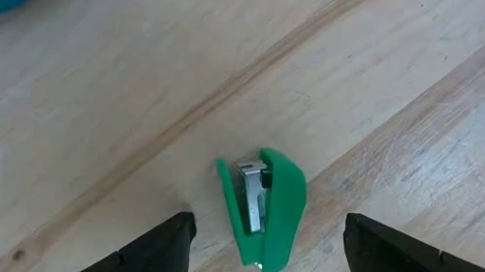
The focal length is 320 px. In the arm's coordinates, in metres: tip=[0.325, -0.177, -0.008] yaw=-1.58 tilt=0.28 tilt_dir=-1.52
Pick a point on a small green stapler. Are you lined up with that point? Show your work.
Small green stapler: at (264, 209)
Going straight down, the gripper lands at: (264, 222)
Gap right in the picture ≈ -0.004 m
Gap up in the picture ≈ 0.010 m
Picture right, in the arm's axes = (cos(yaw), sin(yaw)) = (cos(-1.58), sin(-1.58)) = (-0.009, -1.000)
Picture up, in the arm's axes = (-sin(yaw), cos(yaw)) = (1.000, -0.009)
Move = gap right × picture right + gap up × picture up = -0.004 × (-0.009, -1.000) + 0.010 × (1.000, -0.009) = (0.010, 0.004) m
New position = tip + move = (0.325, -0.177) + (0.010, 0.004) = (0.335, -0.173) m
Length of the move = √(0.010² + 0.004²) = 0.011 m
Lined up (within 0.02 m)? 0.011 < 0.02, so yes
